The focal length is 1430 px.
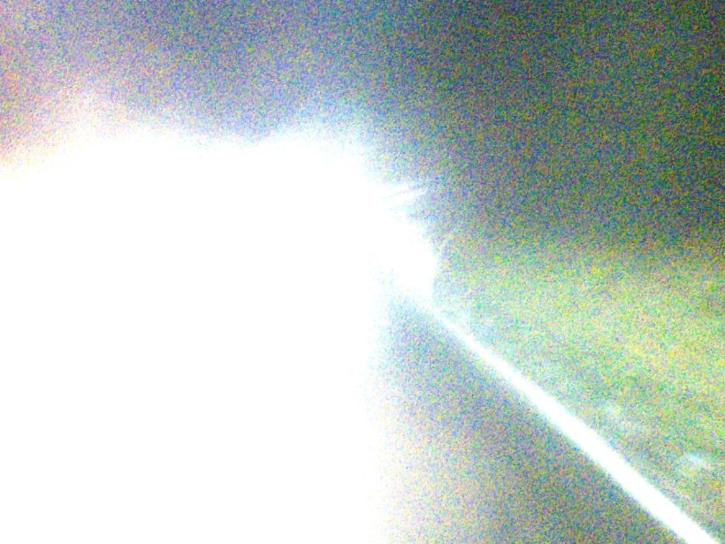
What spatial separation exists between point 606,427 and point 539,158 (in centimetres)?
3027

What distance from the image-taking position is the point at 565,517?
7.60 m

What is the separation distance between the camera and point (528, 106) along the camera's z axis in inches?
1671

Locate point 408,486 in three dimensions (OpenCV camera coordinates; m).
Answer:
(0.28, 1.21, 8.55)

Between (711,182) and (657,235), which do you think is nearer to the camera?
(657,235)

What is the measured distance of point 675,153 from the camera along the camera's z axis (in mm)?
28045

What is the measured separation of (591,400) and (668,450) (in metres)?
2.67

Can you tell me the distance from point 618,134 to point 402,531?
73.4 ft

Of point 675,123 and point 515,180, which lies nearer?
point 675,123

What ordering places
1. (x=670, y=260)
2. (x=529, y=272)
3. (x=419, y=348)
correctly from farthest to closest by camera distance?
(x=529, y=272), (x=670, y=260), (x=419, y=348)

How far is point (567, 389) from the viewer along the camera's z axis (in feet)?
45.1

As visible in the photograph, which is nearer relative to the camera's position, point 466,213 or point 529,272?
point 529,272

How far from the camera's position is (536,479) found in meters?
8.85

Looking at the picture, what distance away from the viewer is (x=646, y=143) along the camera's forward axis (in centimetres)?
2833

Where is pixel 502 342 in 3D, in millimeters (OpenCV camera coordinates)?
(1952, 941, 19902)

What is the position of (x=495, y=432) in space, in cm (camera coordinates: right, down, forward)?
(100, 115, 1072)

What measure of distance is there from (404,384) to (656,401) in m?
2.59

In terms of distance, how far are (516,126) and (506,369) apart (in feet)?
105

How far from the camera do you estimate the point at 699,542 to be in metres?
7.08

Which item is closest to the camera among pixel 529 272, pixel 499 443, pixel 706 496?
pixel 706 496

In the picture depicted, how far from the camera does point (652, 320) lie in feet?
62.6

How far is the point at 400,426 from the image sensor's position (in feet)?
35.8

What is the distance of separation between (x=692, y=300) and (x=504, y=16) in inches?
1783
